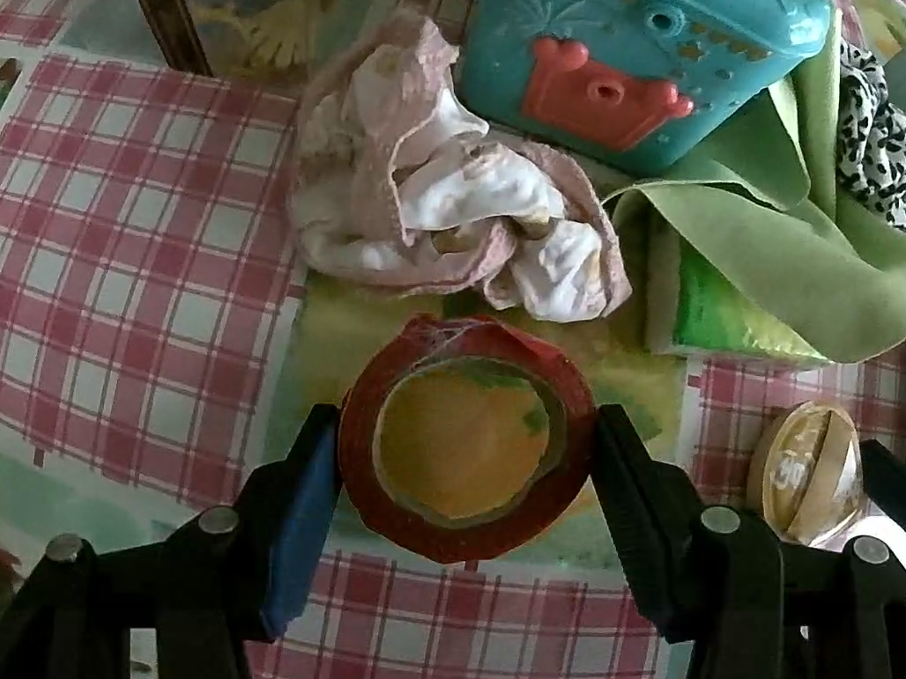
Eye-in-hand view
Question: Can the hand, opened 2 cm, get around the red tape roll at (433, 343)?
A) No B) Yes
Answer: A) No

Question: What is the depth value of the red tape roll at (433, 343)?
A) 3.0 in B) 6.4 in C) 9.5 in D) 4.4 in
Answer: D) 4.4 in

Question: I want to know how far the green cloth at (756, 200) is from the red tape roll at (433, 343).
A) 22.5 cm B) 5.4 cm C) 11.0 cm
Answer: C) 11.0 cm

